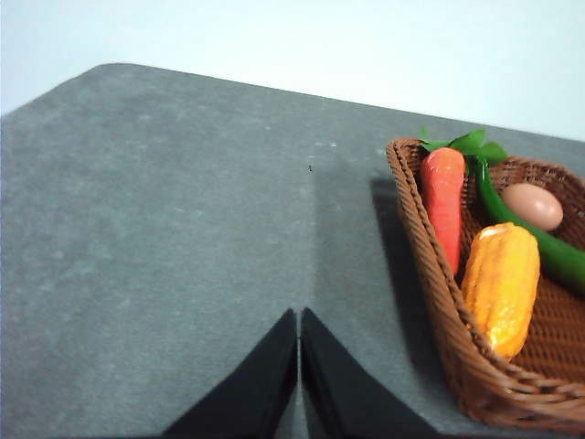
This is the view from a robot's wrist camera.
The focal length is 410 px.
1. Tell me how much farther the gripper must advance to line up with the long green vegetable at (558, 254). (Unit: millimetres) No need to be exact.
It's 201 mm.
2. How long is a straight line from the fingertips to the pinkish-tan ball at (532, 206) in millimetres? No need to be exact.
The fingertips are 346 mm from the pinkish-tan ball at (532, 206).
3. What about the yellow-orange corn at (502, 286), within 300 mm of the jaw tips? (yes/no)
yes
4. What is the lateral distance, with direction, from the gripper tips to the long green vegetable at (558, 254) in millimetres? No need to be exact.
Maybe 208 mm to the right.
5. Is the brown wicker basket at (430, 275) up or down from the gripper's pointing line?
In the gripper frame, pointing straight at the brown wicker basket at (430, 275) requires the gripper to move down.
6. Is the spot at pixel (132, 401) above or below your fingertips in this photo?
The spot at pixel (132, 401) appears below the fingertips in the photo.
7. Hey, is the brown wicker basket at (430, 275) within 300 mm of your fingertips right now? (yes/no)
yes
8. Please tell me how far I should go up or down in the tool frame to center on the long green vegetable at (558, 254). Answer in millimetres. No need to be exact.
In the tool frame, the vertical correction needed to align with the long green vegetable at (558, 254) is 73 mm down.
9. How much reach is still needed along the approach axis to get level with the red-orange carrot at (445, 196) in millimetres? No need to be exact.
236 mm or so.
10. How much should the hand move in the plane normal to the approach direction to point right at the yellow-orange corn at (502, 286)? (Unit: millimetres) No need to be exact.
In the gripper frame, pointing the fingers straight at the yellow-orange corn at (502, 286) calls for a shift of 124 mm to the right and 57 mm down.
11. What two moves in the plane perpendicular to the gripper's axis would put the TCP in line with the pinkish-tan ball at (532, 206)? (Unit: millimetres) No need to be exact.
Aligning the claw with the pinkish-tan ball at (532, 206) in the gripper's own frame takes 216 mm to the right and 53 mm down.
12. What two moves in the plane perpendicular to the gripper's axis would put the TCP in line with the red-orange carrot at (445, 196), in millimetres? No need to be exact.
The sideways and vertical offset from the gripper's axis to the red-orange carrot at (445, 196) is 124 mm to the right and 35 mm down.
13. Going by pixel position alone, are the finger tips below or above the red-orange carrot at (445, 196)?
In the frame, the finger tips are below the red-orange carrot at (445, 196).
